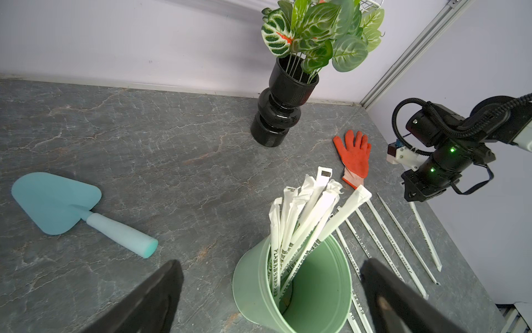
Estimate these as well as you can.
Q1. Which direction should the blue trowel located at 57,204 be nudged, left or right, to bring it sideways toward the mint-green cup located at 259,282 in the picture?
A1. right

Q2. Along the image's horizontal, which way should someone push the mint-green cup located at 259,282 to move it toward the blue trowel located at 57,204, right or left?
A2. left

